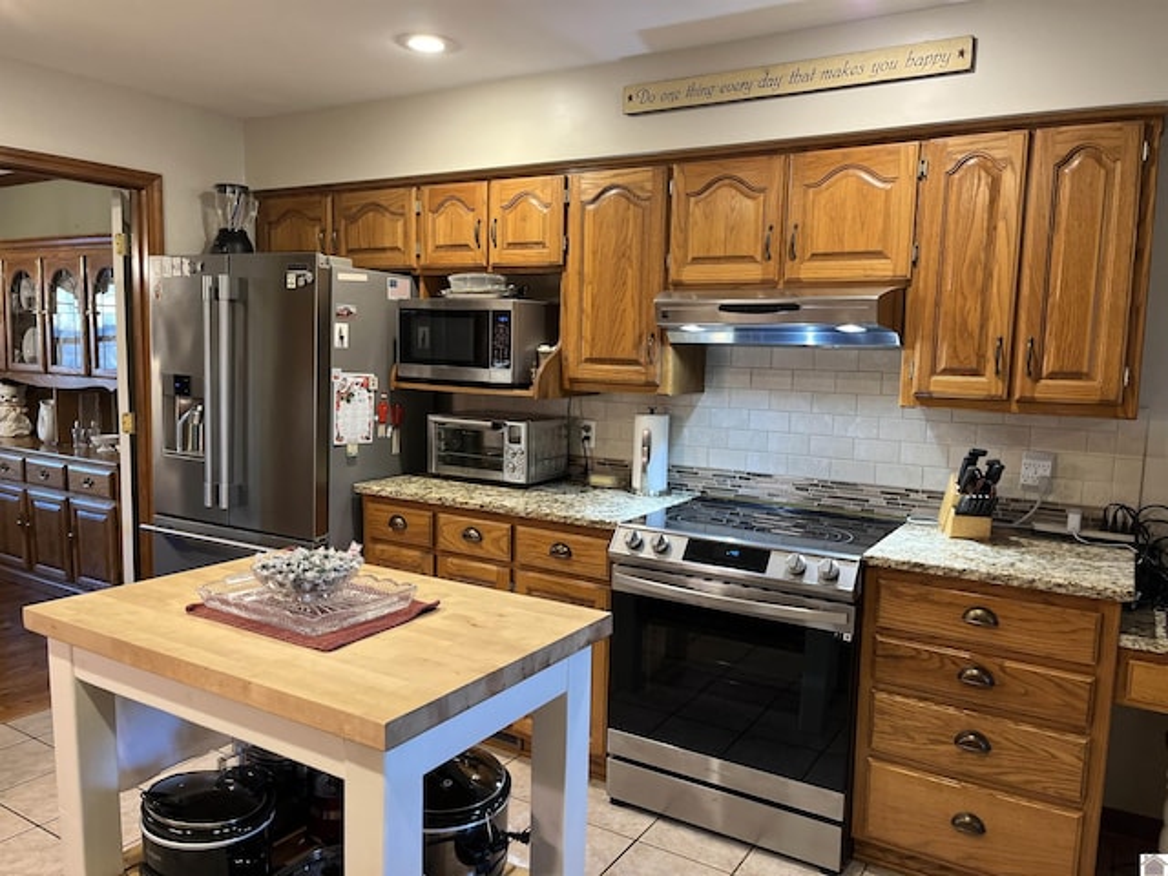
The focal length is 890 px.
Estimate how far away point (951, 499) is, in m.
2.73
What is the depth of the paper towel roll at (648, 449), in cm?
340.2
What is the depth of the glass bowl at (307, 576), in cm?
173.8
